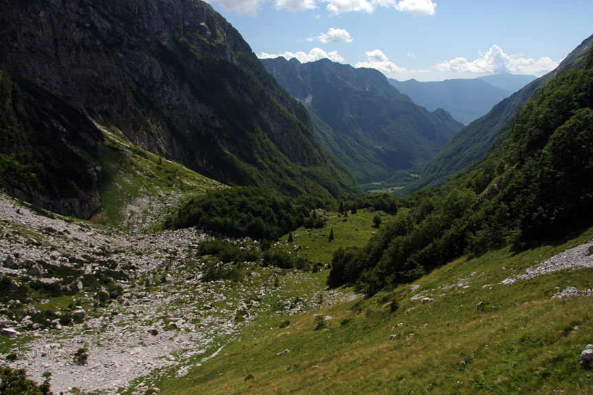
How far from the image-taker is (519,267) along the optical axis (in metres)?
24.7

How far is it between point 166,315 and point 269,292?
21219mm

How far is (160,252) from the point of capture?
72.0m

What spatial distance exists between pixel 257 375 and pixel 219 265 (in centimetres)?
4762

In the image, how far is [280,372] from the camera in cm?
2288

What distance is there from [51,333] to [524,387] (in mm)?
44325

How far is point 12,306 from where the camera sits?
114 ft

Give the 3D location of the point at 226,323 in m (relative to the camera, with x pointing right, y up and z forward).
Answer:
(-11.06, -19.86, 44.53)

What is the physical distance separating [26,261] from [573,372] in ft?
205

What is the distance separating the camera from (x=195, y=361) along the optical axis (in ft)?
108

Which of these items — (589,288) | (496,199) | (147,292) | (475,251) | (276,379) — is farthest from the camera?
(147,292)

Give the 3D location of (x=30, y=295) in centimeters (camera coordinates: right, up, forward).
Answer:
(-3640, -1353, 3897)

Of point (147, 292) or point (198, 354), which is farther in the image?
point (147, 292)

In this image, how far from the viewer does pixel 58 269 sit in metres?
47.5

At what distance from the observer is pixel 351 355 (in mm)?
20620

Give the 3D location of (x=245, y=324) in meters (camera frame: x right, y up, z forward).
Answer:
(-8.10, -20.24, 44.84)

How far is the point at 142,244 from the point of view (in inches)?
3016

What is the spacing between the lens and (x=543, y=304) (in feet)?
51.0

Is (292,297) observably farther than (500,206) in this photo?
Yes

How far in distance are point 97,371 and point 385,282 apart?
36.7 metres

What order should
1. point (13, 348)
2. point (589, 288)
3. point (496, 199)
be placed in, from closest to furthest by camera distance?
point (589, 288) < point (13, 348) < point (496, 199)

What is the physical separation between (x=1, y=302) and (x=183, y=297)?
2384 centimetres

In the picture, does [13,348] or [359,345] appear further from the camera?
[13,348]
